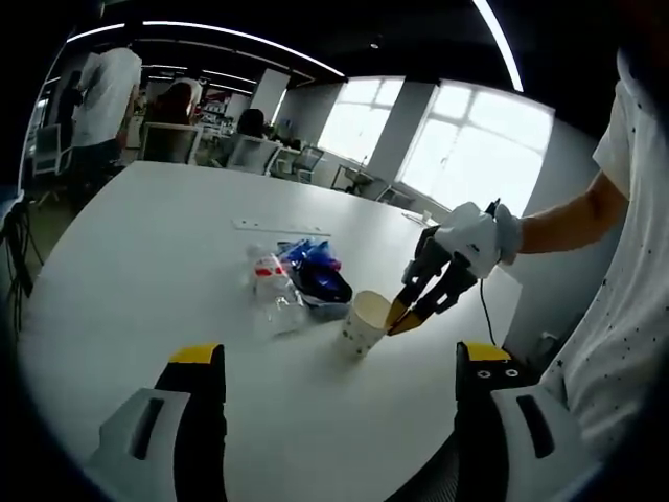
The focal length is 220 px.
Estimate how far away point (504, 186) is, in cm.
185.5
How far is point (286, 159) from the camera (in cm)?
321.1
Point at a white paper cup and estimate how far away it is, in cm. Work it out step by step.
Pixel: (363, 328)
Edge pixels: (347, 318), (384, 334)
Apparent size = sqrt((384 - 347)**2 + (334 - 318)**2) = 40 px
Actual size ~ 5.1 cm
Distance from the camera = focal length * actual size / apparent size = 220 * 5.1 / 40 = 28.1 cm
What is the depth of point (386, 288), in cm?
51.4
